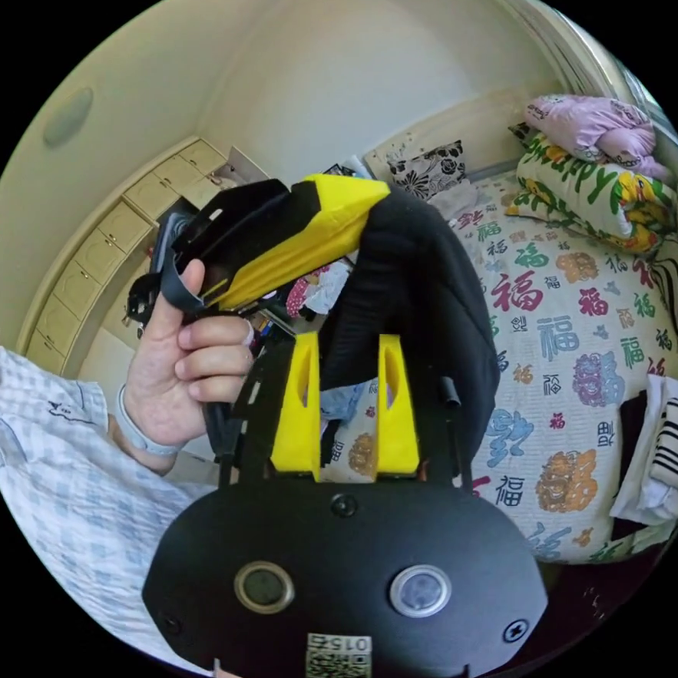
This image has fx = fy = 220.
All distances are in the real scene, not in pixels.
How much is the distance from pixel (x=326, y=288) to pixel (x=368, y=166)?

1142 mm

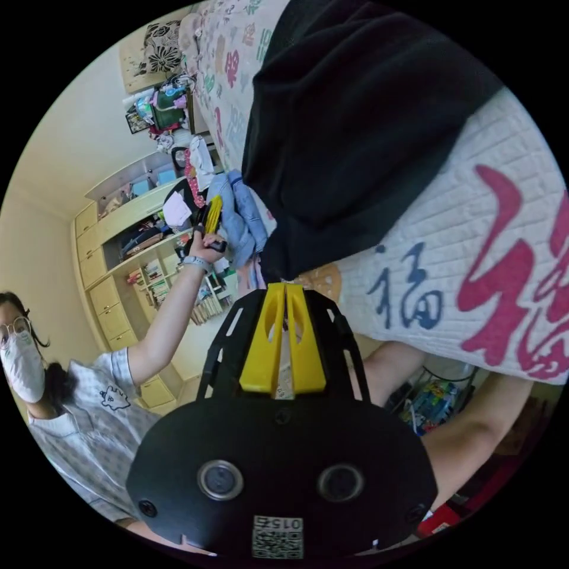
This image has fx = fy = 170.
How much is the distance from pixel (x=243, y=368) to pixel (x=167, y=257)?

2856 mm

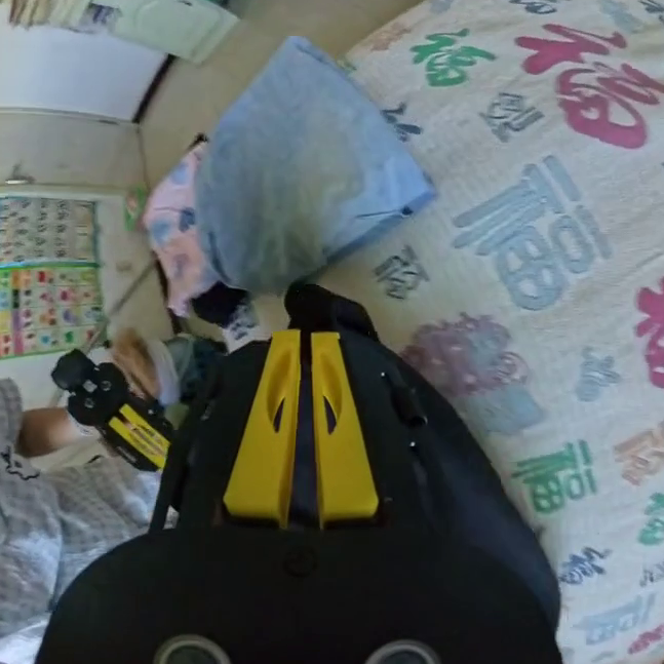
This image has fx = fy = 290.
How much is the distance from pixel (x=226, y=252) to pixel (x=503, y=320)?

354 mm

